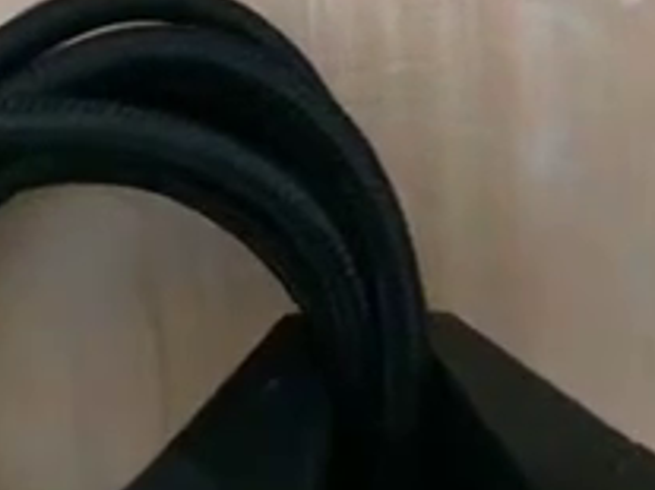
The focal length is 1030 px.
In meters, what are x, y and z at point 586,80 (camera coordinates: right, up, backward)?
(0.026, 0.017, -0.104)

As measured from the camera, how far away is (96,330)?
0.10 m

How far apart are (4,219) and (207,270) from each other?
2.1 cm

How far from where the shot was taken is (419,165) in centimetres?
10.5

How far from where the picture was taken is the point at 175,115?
3.52 inches

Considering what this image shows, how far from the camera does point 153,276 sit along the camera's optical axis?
0.10 metres

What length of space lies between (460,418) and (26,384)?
4.7 cm

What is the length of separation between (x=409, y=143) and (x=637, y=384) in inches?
1.36

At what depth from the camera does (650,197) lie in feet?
0.35

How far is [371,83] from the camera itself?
104 millimetres

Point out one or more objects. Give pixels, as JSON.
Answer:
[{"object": "black USB-C cable", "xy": [64, 162]}]

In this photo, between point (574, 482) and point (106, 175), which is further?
point (106, 175)

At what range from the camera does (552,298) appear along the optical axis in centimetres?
10.7

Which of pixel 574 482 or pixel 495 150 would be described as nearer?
pixel 574 482

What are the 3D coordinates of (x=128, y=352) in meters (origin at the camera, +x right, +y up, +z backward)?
(-0.021, -0.011, -0.105)

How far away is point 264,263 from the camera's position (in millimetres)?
94

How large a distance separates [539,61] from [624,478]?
48mm
